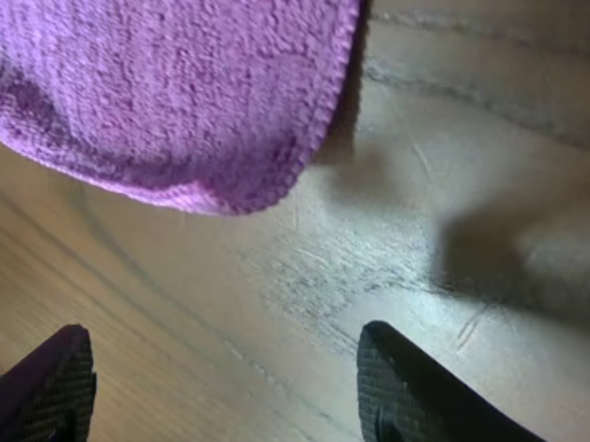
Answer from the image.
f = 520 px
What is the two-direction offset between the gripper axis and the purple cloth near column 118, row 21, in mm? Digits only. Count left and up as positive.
25, 52
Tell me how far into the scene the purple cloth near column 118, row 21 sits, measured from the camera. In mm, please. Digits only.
129
